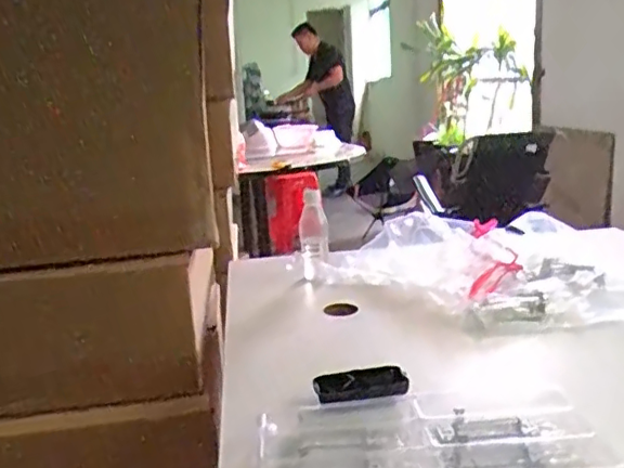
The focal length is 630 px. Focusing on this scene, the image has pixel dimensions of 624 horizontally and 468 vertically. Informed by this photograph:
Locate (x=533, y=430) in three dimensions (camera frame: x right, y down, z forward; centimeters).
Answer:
(22.9, 20.3, 65.0)

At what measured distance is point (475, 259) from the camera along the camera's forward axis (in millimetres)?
1147

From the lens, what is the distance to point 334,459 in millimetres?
627

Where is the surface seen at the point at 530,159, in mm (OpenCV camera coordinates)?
(876, -298, 2525)

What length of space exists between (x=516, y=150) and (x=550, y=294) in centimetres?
167.9

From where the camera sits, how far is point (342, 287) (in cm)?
114.6

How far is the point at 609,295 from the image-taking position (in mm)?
991

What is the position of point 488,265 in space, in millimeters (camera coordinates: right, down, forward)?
(313, 57, 1119)

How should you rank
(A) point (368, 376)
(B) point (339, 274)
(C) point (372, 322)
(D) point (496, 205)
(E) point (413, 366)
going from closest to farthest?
(A) point (368, 376)
(E) point (413, 366)
(C) point (372, 322)
(B) point (339, 274)
(D) point (496, 205)

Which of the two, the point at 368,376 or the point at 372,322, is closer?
the point at 368,376

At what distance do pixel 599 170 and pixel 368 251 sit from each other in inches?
66.39

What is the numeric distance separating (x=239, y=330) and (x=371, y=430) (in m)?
0.422

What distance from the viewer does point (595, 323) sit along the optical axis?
91.7 cm

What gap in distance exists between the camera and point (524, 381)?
0.773 meters

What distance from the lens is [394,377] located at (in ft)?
2.440

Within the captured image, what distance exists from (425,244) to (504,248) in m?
0.149

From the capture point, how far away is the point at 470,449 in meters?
0.619

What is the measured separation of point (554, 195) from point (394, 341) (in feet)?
5.895

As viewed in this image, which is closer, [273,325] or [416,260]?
[273,325]

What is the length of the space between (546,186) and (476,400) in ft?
6.556

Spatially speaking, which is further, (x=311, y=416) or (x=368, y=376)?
(x=368, y=376)

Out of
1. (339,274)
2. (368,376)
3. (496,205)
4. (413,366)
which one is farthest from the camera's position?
(496,205)

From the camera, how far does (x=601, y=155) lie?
98.84 inches
